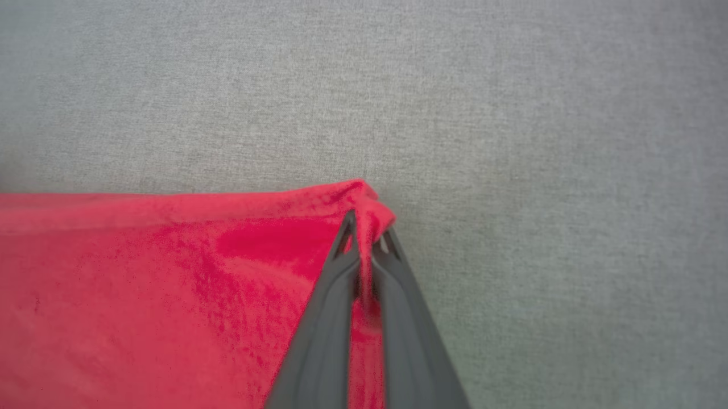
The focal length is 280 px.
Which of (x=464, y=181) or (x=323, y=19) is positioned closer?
(x=464, y=181)

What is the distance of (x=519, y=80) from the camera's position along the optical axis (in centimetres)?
15.0

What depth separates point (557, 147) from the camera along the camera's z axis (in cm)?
14.0

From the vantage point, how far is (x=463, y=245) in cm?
13.7

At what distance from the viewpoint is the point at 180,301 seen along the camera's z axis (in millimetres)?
152

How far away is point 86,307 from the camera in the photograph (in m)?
0.161

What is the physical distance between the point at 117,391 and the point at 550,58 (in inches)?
12.10

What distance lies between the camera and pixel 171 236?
0.159 m

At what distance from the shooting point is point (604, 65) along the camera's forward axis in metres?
0.147

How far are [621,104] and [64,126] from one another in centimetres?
35.6

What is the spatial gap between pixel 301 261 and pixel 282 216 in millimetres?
26

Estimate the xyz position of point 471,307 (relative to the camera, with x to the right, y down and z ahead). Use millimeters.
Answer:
(52, 50, 132)

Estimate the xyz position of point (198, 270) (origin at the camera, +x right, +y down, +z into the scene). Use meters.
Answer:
(-0.091, 0.037, 0.154)

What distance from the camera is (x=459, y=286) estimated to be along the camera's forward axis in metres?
0.134

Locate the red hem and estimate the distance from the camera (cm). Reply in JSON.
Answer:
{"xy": [319, 199], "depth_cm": 14.6}

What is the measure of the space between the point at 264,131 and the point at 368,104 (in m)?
0.062

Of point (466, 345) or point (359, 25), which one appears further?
point (359, 25)

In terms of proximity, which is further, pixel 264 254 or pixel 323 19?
pixel 323 19
